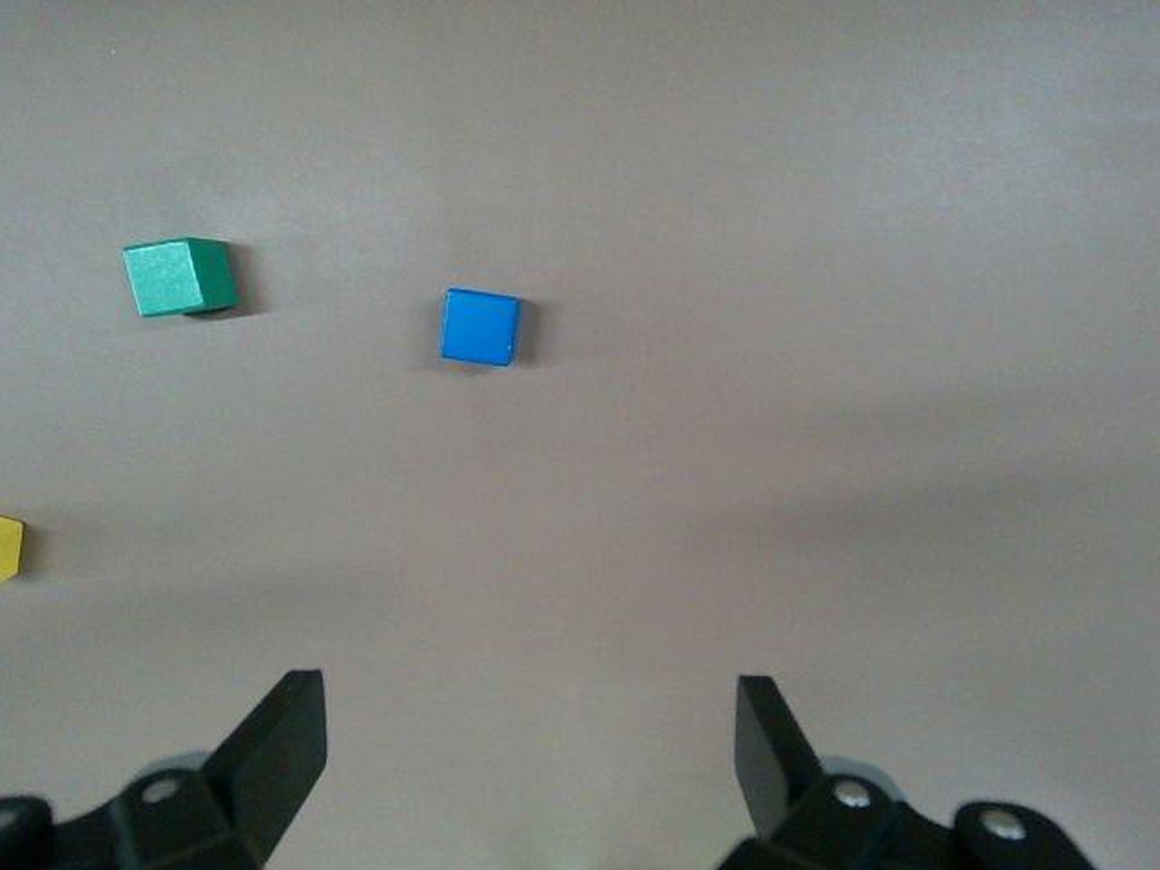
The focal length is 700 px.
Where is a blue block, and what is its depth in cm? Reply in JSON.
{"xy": [481, 321], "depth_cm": 49.9}
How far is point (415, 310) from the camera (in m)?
0.55
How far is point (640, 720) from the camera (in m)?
0.61
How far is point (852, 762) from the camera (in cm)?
62.4
